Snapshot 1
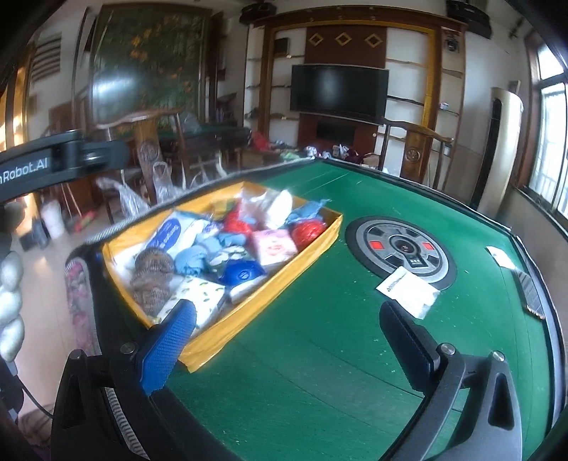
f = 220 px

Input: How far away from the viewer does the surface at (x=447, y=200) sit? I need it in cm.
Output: 58.3 cm.
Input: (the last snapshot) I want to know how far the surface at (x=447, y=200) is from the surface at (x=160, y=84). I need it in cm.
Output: Approximately 338.5 cm.
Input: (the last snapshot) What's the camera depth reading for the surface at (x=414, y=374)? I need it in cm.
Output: I'd say 6.0 cm.
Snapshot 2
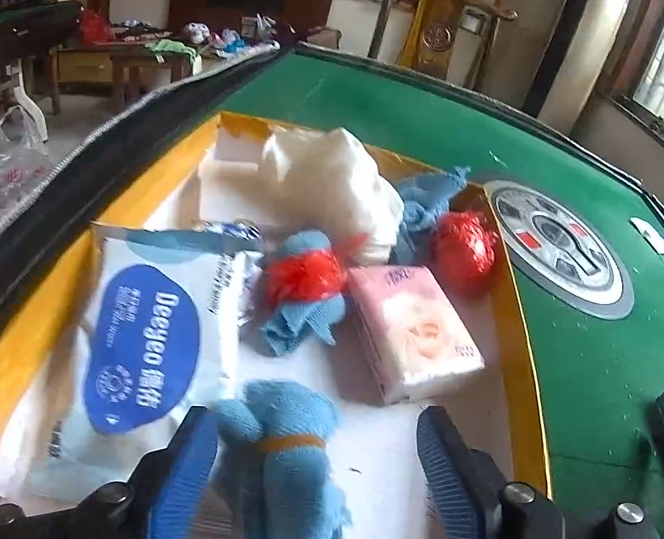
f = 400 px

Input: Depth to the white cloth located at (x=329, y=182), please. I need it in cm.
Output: That's 23.9 cm.
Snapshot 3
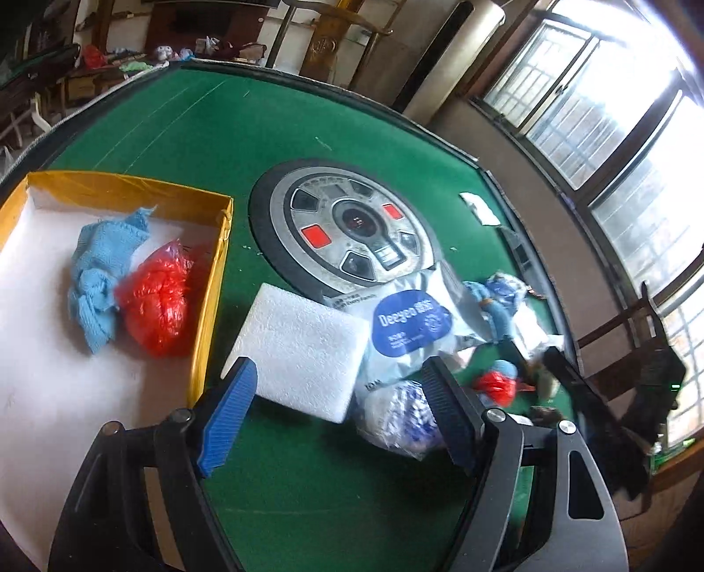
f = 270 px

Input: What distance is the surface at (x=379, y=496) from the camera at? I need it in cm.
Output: Its depth is about 14.6 cm.
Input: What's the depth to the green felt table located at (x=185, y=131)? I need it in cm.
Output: Looks like 25.4 cm.
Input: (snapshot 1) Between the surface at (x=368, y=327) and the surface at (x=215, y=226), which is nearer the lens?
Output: Going with the surface at (x=368, y=327).
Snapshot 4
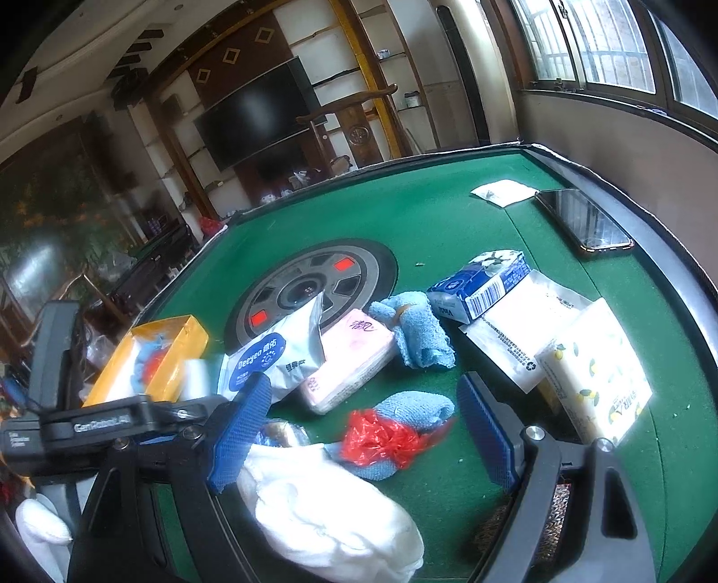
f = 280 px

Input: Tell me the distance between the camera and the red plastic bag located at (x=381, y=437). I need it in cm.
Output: Approximately 13.1 cm.
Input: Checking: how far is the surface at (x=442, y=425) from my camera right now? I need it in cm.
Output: Its depth is about 13.9 cm.
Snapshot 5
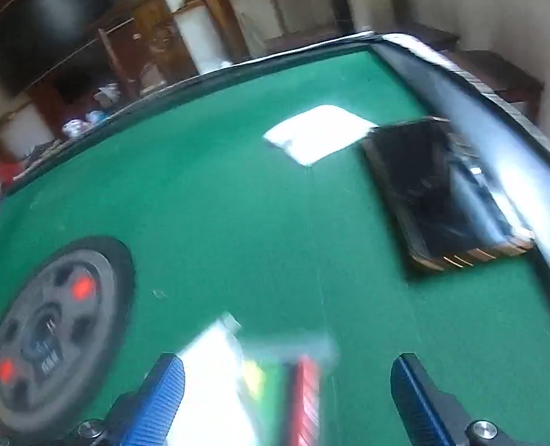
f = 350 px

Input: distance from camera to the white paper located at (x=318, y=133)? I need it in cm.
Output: 32.1 cm.
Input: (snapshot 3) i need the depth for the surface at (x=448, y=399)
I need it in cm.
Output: That's 8.4 cm.
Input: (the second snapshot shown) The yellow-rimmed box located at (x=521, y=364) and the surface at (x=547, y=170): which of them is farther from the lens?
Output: Looks like the surface at (x=547, y=170).
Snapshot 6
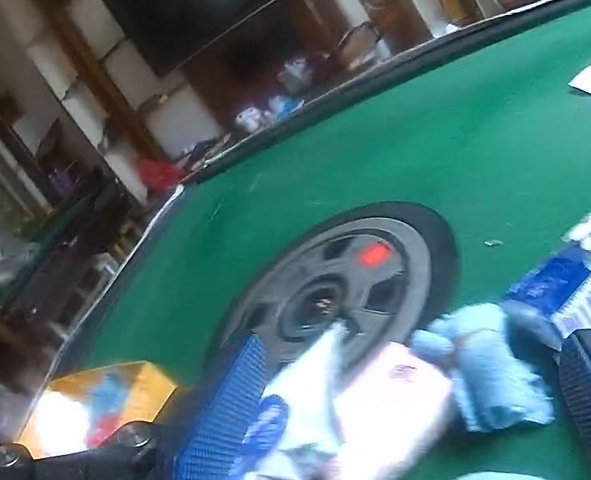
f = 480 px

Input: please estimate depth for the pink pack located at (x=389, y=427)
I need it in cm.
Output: Depth: 20.0 cm.
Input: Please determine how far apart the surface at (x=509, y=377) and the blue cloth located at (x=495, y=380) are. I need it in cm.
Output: Approximately 0.6 cm.
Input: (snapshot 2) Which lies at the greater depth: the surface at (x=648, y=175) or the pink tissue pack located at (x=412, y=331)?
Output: The surface at (x=648, y=175) lies farther out.
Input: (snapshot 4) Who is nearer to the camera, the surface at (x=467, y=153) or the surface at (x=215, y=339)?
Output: That's the surface at (x=215, y=339).
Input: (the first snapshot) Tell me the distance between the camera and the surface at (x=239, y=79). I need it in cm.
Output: That's 264.7 cm.
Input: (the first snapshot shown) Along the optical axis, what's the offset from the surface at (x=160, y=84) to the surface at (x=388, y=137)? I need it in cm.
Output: Approximately -99.9 cm.
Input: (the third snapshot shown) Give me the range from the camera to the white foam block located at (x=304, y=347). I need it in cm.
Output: Somewhere near 16.0 cm.
